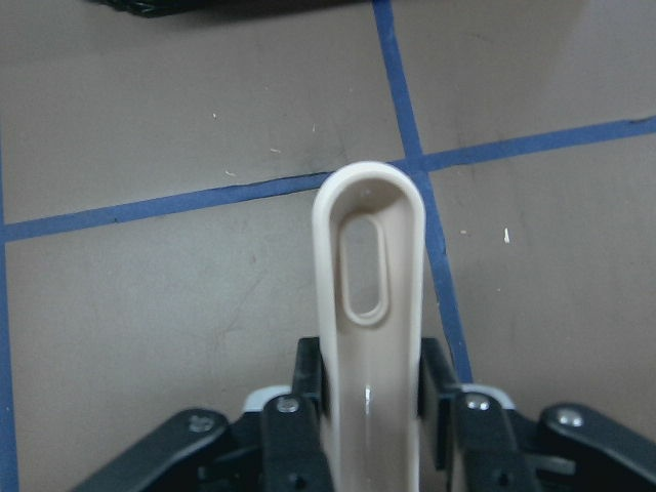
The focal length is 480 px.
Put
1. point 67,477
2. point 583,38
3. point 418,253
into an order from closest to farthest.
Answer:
point 418,253 < point 67,477 < point 583,38

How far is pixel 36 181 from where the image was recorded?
270 millimetres

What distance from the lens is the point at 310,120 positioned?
0.272 m

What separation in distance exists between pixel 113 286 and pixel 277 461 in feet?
0.683

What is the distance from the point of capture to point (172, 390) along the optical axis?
0.249 metres

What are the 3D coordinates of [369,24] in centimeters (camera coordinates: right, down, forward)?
(2.0, -12.9, 28.1)

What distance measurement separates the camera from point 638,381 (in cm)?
24.4

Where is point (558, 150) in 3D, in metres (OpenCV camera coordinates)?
(0.123, -0.052, 0.265)

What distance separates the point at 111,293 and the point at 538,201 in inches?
9.32

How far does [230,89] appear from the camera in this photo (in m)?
0.276

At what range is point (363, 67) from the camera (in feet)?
0.906

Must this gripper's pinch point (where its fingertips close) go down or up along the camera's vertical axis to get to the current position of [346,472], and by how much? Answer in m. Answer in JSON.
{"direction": "down", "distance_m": 0.040}

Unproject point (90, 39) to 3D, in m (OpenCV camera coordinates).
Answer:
(-0.146, -0.122, 0.284)

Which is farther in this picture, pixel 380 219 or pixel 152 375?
pixel 152 375

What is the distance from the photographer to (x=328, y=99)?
0.273m

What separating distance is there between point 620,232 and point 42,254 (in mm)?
315

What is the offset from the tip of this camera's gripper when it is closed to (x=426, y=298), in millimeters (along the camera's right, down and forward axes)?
(37, -10, 95)

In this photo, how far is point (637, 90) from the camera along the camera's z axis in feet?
0.885

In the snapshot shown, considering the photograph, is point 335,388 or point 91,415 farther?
point 91,415

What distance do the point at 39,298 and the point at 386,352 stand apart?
20.6 centimetres

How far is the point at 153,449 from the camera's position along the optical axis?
9.4 cm

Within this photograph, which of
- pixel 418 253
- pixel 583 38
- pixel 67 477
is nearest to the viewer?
pixel 418 253

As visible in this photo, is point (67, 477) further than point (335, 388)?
Yes

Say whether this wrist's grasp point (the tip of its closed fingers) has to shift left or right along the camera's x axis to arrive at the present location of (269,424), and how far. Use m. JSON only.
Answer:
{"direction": "left", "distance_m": 0.026}

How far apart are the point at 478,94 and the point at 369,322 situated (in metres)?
0.176

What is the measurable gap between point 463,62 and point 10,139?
0.868 feet

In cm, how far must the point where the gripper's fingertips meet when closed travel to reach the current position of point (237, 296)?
11.7
